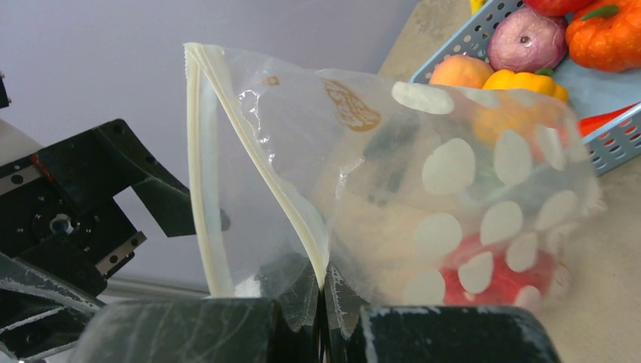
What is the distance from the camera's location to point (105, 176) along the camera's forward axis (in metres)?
0.24

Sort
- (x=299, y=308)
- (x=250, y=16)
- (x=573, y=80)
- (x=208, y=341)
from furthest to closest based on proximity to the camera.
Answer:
1. (x=250, y=16)
2. (x=573, y=80)
3. (x=299, y=308)
4. (x=208, y=341)

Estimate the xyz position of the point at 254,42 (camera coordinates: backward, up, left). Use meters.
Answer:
(-0.561, 0.245, 0.124)

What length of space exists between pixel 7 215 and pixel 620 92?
49.3 cm

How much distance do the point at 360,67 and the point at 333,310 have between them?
0.63m

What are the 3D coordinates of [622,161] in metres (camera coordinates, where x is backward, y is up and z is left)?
(-0.286, 0.021, -0.261)

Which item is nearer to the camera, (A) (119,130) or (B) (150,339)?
(B) (150,339)

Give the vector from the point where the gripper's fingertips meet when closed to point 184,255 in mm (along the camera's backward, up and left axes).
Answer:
(-540, -110, 297)

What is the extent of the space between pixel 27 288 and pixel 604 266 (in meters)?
0.40

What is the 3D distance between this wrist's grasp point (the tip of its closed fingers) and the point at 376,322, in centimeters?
11.5

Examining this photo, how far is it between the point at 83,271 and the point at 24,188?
2.55 inches

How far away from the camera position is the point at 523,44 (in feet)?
1.13

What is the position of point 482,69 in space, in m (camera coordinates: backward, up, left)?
(-0.367, 0.130, -0.176)

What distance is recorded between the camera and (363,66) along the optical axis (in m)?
0.65

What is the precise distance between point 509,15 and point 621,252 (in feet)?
0.89

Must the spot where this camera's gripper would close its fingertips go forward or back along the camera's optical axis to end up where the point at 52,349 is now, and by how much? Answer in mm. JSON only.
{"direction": "forward", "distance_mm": 31}

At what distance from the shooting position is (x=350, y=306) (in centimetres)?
8.7

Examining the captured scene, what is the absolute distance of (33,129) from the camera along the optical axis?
0.49 meters

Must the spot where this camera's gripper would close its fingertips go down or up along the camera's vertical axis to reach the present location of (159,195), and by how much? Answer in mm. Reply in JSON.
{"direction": "up", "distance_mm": 29}

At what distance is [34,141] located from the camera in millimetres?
218

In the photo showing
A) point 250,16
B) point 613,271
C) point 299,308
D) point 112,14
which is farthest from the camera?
point 250,16

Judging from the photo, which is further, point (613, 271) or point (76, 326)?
point (613, 271)

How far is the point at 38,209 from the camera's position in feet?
0.70

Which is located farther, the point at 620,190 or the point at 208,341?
the point at 620,190

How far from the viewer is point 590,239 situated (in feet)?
0.95

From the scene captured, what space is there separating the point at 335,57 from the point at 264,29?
14.2 cm

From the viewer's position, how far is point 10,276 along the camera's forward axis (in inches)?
6.30
